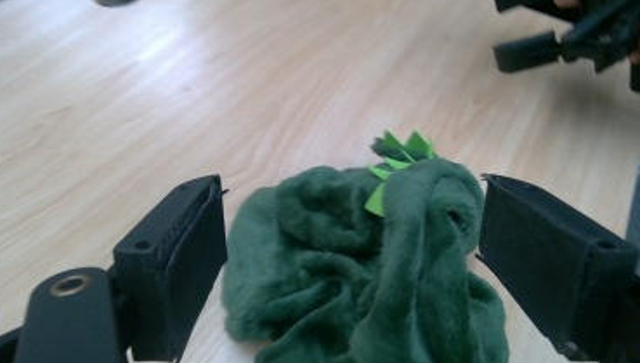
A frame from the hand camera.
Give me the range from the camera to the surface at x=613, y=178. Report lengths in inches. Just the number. 11.2
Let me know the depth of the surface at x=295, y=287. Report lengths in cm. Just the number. 20.0
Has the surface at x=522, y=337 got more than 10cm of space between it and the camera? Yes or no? Yes.
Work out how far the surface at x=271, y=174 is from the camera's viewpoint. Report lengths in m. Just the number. 0.277
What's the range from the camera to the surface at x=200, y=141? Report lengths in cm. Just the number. 29.1
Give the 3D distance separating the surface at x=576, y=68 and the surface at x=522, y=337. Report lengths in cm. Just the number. 27.2
